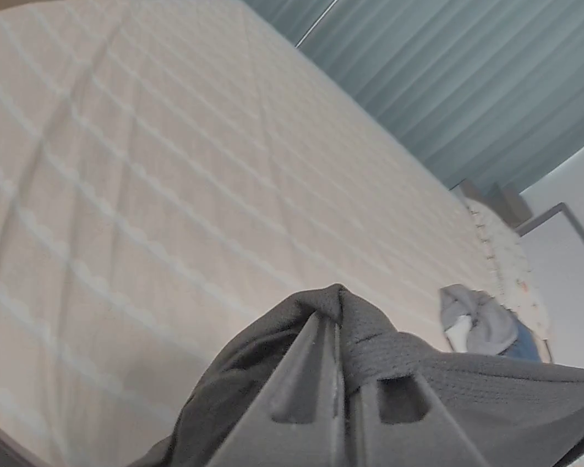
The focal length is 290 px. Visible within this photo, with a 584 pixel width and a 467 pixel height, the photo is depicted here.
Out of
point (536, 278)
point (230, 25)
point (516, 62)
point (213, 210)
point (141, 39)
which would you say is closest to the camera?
point (213, 210)

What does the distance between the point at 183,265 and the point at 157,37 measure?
512 millimetres

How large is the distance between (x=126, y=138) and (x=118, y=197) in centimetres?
10.2

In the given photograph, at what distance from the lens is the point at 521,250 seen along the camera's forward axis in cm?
127.7

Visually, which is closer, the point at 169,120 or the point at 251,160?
the point at 169,120

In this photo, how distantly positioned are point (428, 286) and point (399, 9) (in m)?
1.245

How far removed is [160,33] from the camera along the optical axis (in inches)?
20.88

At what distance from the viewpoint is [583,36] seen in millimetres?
757

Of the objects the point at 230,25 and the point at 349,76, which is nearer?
the point at 230,25

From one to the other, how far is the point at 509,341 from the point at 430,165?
1.234 meters

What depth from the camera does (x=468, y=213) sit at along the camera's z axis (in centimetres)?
130.7

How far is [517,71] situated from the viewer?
40.54 inches

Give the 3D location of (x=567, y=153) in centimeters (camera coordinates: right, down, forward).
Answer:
(172.7, -41.7, 123.9)

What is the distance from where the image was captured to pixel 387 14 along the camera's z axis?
1041 mm

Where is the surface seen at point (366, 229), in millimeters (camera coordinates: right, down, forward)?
(171, -7, 650)

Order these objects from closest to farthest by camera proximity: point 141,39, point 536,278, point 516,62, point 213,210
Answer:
point 213,210
point 141,39
point 516,62
point 536,278

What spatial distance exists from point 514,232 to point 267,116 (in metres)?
1.573

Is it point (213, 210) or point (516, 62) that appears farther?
point (516, 62)

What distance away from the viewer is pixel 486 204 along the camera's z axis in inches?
61.67

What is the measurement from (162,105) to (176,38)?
26.3cm

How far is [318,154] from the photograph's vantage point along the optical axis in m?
0.694

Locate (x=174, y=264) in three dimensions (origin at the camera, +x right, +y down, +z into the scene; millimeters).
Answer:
(-143, 41, 349)

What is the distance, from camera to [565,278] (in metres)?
1.029
